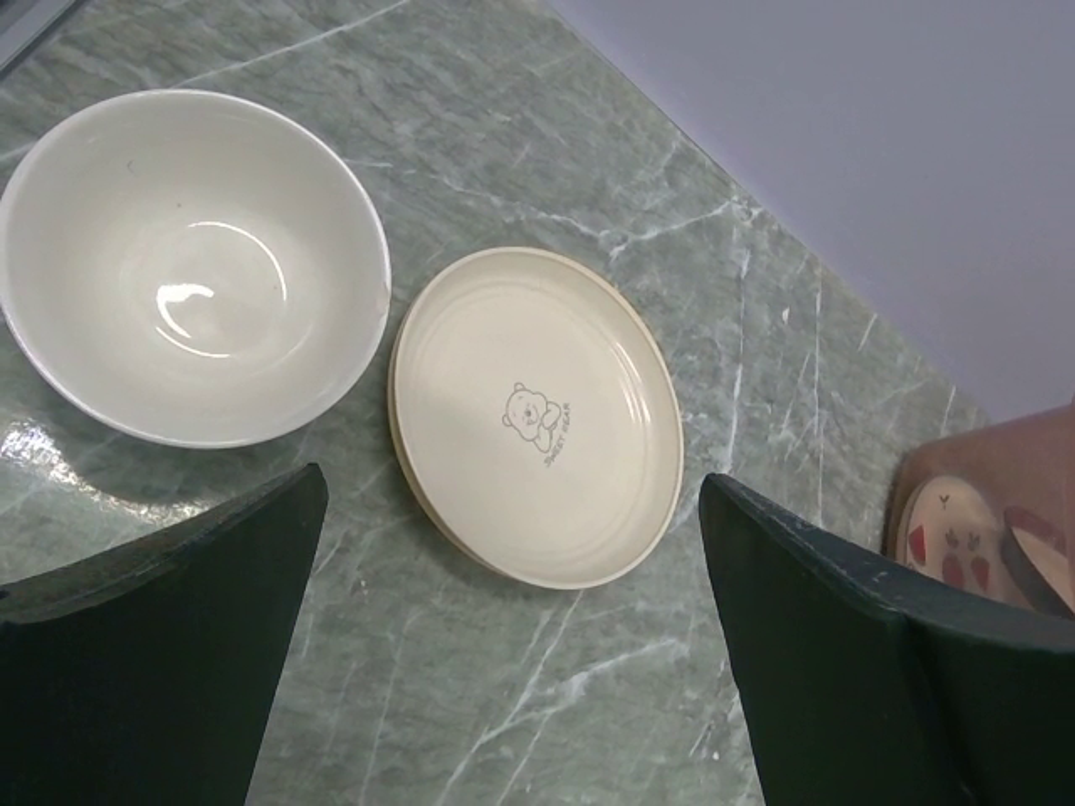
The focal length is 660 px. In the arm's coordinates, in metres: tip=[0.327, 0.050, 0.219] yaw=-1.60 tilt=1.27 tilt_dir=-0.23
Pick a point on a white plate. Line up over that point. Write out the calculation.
White plate: at (540, 435)
Spot straight below the gripper: (290, 559)
Error right in the image ≈ 0.129 m
Error up in the image ≈ 0.080 m
Image right, in the arm's axes = (cos(yaw), sin(yaw)) = (cos(-1.60), sin(-1.60)) = (-0.029, -1.000)
Image up, in the arm's axes = (-sin(yaw), cos(yaw)) = (1.000, -0.029)
Move = error right * image right + error up * image up = 0.129 * (-0.029, -1.000) + 0.080 * (1.000, -0.029) = (0.076, -0.131) m
Target = tip + move = (0.327, 0.050) + (0.076, -0.131) = (0.403, -0.081) m
Length of the move = sqrt(0.076^2 + (-0.131)^2) = 0.151 m
Lined up before moving (within 0.02 m)? 0.151 >= 0.02, so no
